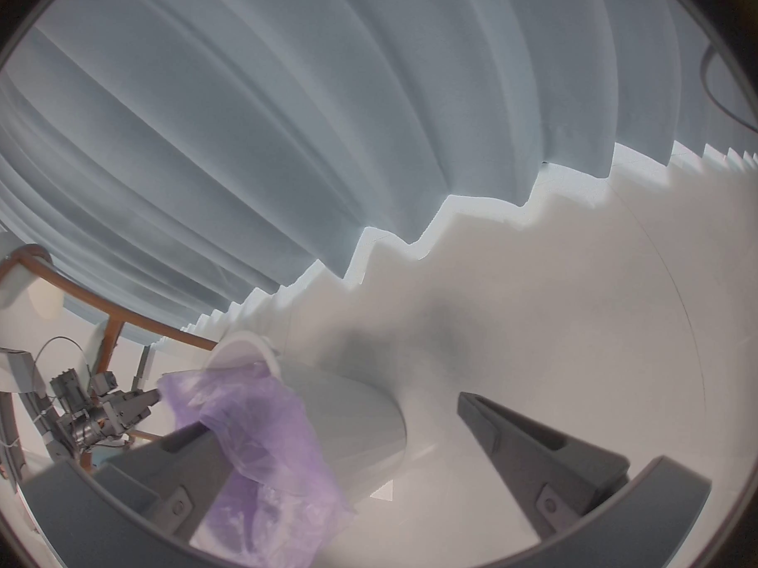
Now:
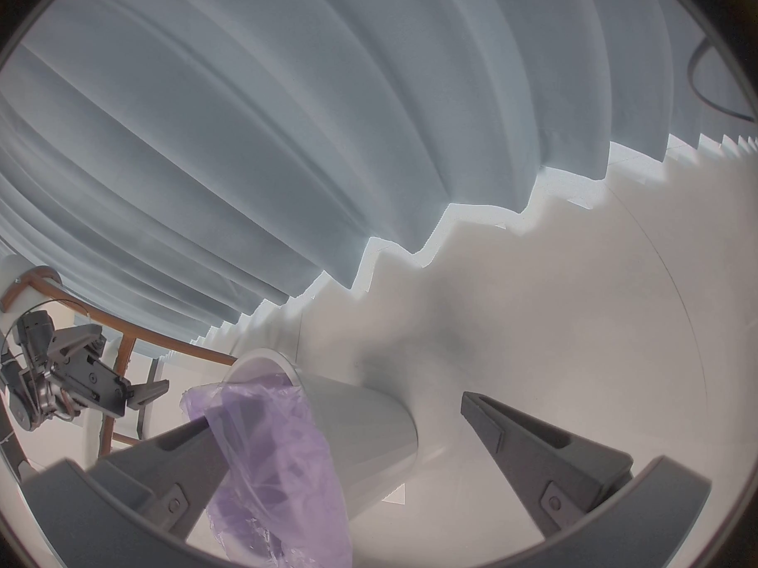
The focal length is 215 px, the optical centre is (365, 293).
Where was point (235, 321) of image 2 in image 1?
[225, 310]
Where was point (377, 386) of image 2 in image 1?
[366, 380]
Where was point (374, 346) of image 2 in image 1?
[365, 338]
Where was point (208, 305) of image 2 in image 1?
[197, 292]
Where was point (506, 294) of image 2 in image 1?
[503, 290]
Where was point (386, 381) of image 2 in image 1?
[376, 375]
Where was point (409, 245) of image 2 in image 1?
[406, 236]
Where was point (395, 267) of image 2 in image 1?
[390, 259]
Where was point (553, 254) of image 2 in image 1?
[553, 251]
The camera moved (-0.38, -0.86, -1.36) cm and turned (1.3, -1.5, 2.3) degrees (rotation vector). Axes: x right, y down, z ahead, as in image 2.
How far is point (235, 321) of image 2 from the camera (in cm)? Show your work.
Match in image 1: (225, 310)
Lens distortion: too large to triangulate
Depth by eye ~ 75.8 cm
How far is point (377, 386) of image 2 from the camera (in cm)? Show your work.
Match in image 1: (366, 380)
Lens distortion: small
With the camera's turn undone = (366, 380) rotated by (-1.3, 1.5, -2.3) degrees = (375, 386)
Shift in x = 375 - 377 = -2 px, too small to triangulate
Depth by eye ~ 37.4 cm
